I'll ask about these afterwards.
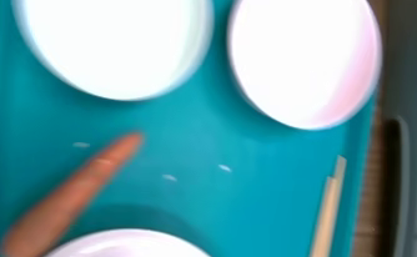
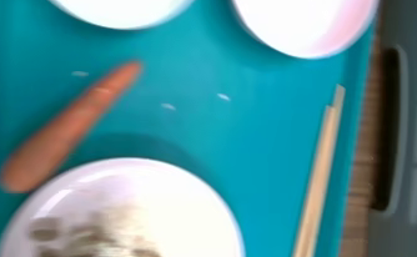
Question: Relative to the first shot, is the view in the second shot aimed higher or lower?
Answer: lower

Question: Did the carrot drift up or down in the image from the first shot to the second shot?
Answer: up

